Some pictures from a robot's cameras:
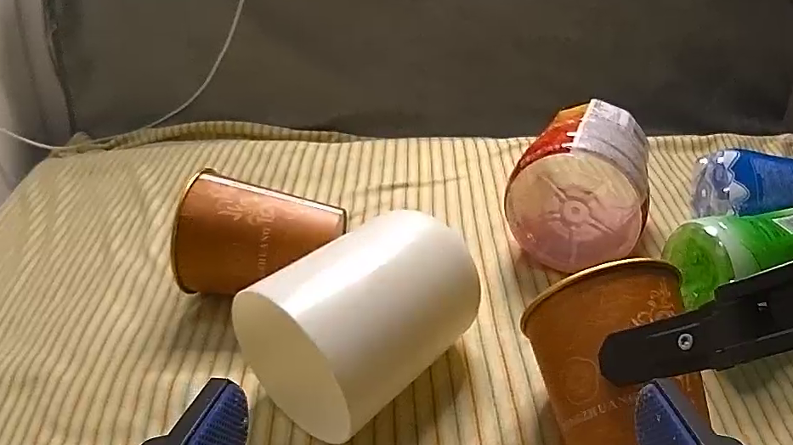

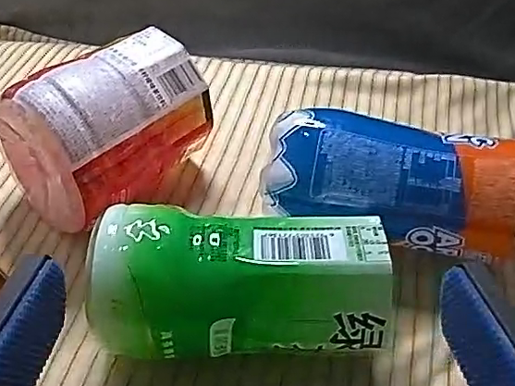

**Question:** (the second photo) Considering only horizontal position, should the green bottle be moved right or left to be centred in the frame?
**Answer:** Right.

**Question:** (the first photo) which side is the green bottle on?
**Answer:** Right.

